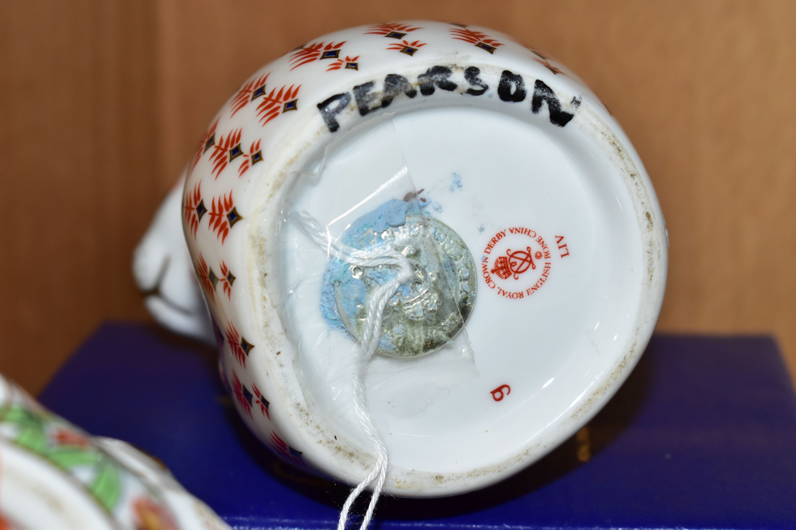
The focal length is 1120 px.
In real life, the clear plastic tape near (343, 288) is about 4.2 centimeters long.
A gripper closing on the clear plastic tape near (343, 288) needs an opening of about 2.7 centimeters.
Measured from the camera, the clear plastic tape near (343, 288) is 16.1 centimeters away.
